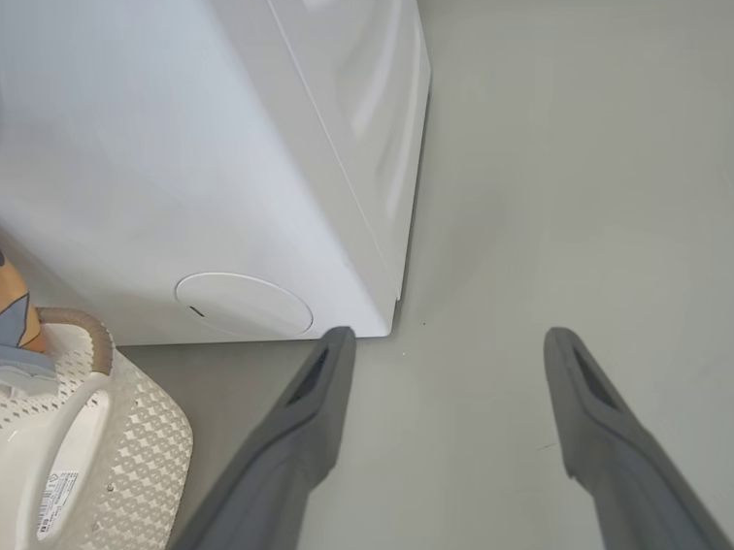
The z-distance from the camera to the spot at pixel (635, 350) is 35.0 cm.
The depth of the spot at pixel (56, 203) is 31.9 cm.
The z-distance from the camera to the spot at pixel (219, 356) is 48.4 cm.
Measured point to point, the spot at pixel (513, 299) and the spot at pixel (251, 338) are 23.7 cm apart.
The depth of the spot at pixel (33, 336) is 39.2 cm.
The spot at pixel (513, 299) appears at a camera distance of 40.9 cm.
